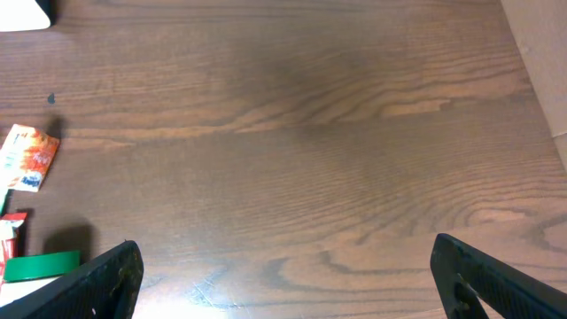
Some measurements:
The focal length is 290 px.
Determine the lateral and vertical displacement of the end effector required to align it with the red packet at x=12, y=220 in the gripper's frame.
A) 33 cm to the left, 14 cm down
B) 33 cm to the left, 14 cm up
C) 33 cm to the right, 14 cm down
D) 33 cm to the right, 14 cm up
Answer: A
